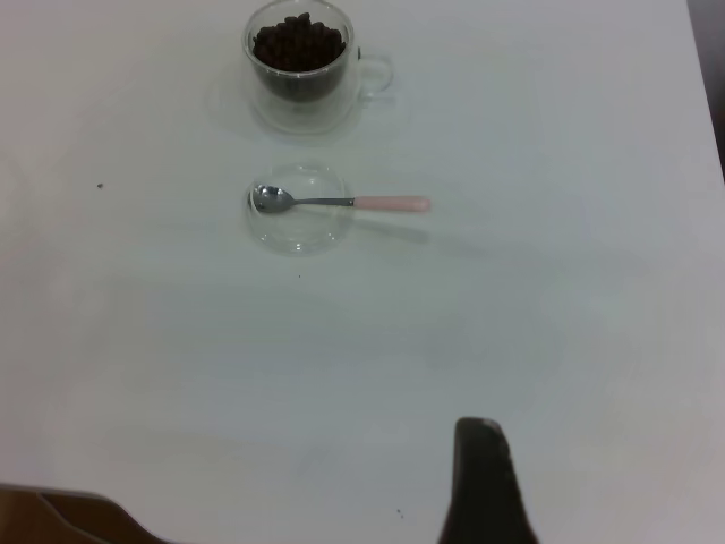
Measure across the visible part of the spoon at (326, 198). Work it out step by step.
Physical size ≈ 14.1 cm
Edge pixels: (253, 198), (426, 198)
Size in pixels = 426 − 253 = 173 px
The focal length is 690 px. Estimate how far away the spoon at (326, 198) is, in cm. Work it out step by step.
Depth = focal length × physical size / size in pixels = 690 × 14.1 / 173 = 56.2 cm
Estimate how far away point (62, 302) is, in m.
0.518
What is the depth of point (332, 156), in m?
0.585
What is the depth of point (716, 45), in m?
0.833
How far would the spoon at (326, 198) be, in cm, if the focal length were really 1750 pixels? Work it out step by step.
Depth = focal length × physical size / size in pixels = 1750 × 14.1 / 173 = 142.6 cm
